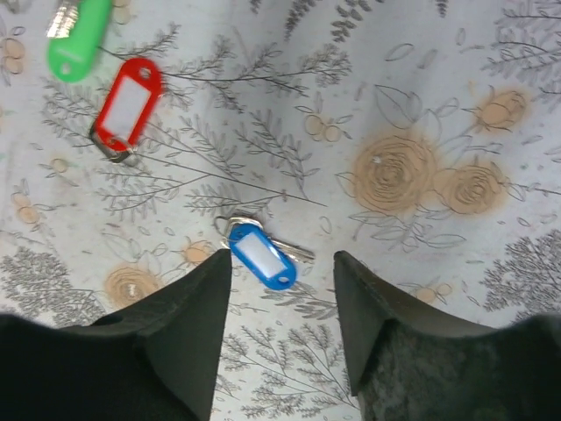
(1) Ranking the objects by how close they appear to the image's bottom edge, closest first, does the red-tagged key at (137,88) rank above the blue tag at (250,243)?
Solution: no
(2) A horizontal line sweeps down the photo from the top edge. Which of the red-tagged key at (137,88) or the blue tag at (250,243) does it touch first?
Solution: the red-tagged key
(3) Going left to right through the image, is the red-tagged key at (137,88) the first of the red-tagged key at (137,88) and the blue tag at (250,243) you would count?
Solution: yes
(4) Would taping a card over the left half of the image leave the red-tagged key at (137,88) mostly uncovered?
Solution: no
